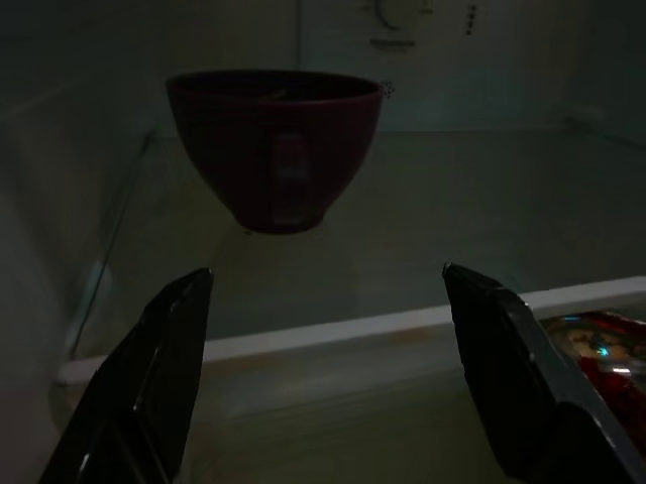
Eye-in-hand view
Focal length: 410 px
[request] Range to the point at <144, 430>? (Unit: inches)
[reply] 2.6 in.
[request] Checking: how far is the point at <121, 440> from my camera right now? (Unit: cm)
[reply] 6.4 cm.
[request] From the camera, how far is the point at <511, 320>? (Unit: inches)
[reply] 3.0 in.
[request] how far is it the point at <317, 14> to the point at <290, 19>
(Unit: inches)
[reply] 1.0 in.
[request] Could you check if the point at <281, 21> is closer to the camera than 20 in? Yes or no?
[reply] Yes.
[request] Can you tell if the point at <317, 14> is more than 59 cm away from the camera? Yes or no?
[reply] No.
